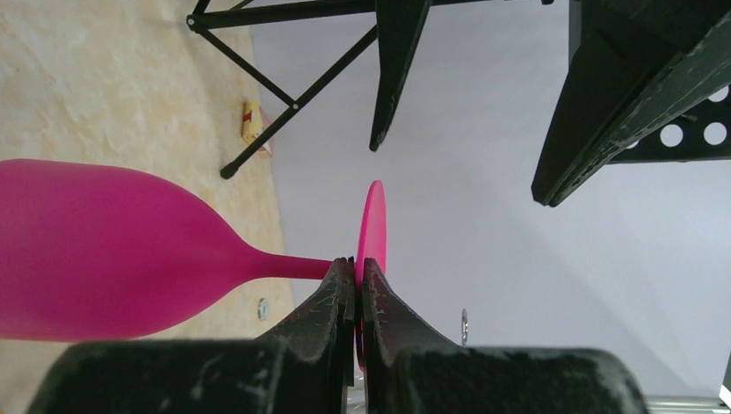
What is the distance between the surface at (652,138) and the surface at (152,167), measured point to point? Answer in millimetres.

528

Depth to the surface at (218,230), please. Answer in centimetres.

15.8

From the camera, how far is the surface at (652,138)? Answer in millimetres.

383

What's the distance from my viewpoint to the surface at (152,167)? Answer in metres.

0.414

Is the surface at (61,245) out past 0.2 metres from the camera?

no

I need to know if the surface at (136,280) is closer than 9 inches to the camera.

yes

